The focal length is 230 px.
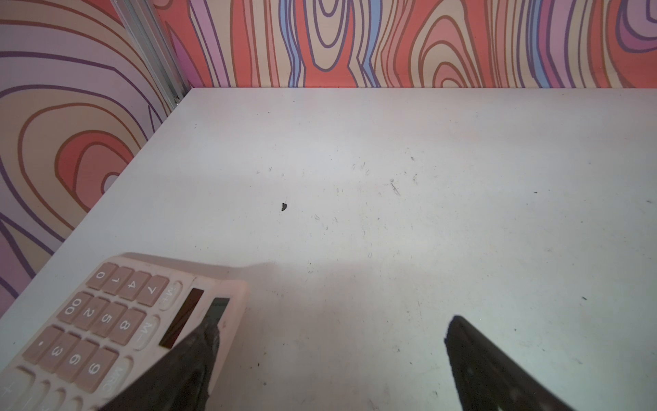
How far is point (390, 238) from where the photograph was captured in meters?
0.203

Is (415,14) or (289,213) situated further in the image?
(415,14)

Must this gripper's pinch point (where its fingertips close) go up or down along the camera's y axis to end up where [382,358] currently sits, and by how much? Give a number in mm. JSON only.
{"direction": "down", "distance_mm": 44}

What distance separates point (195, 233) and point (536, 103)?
0.470 m

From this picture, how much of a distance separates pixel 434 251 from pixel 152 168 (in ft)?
1.023

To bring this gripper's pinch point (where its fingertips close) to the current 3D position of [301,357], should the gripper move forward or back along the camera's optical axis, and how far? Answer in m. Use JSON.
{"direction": "forward", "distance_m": 0.056}

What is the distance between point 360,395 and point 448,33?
1.456ft

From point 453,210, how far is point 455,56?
0.289 meters

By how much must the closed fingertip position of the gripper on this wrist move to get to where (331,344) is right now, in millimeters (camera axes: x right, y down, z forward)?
(1, 39, 60)

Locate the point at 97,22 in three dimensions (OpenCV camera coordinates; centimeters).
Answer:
(-30.3, -21.7, 29.7)

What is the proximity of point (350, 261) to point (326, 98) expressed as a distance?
0.858 ft

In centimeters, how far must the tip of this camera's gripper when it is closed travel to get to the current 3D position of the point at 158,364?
5.7

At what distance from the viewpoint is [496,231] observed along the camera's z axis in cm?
20.5

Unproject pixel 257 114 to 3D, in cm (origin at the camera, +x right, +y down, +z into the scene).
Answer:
(-10.7, -11.8, 33.3)

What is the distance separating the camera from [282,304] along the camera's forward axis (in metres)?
0.171

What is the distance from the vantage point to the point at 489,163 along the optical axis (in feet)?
0.849

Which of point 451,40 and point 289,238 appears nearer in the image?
point 289,238

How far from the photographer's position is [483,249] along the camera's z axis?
0.194 meters

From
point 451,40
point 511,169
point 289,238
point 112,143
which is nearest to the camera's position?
point 289,238

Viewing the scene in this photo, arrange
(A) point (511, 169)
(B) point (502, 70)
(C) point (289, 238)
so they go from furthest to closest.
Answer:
1. (B) point (502, 70)
2. (A) point (511, 169)
3. (C) point (289, 238)

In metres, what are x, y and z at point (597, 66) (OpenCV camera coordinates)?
(0.437, -0.207, 0.374)

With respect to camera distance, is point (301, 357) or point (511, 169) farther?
point (511, 169)

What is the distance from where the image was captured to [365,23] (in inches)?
13.75

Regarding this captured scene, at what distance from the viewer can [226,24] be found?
35.6 cm

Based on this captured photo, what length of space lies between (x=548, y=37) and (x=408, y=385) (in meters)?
0.492

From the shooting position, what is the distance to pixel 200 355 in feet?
0.271

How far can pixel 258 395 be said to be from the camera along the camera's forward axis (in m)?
0.139
